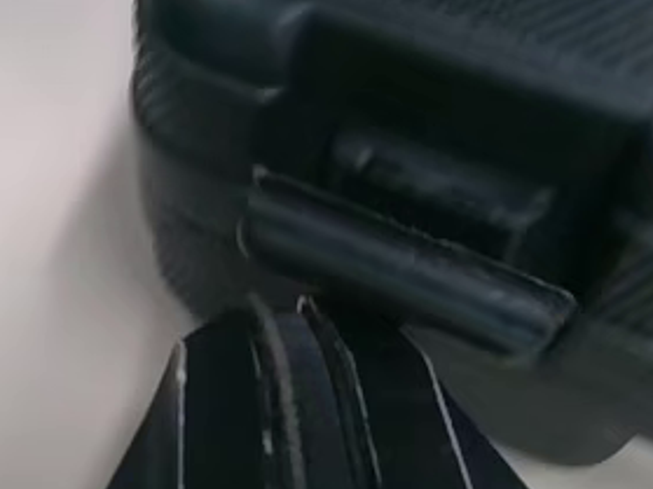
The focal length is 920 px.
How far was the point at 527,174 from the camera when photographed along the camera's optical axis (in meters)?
0.073

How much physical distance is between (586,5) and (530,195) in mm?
17

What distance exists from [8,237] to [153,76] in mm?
44

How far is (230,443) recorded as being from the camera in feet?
0.213

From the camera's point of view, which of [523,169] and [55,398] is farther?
[55,398]

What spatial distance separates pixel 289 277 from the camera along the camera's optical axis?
3.44 inches

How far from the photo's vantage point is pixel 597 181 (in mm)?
72

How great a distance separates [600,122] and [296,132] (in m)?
0.025

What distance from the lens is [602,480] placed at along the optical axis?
0.335 feet

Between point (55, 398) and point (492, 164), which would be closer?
point (492, 164)

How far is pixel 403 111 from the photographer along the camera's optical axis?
0.078m

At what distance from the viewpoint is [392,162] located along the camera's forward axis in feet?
0.260

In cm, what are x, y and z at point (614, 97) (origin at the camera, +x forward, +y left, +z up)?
(7.4, -2.2, 1.1)

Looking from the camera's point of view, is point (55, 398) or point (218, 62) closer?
point (218, 62)

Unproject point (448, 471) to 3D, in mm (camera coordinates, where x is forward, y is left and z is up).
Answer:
(66, -8, -16)

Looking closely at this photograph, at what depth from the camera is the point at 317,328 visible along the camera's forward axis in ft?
0.255

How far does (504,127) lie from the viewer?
0.247ft

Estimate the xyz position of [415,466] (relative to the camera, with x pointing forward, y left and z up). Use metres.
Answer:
(0.065, -0.006, -0.016)

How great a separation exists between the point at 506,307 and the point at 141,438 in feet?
0.099

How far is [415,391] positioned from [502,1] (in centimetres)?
3.2
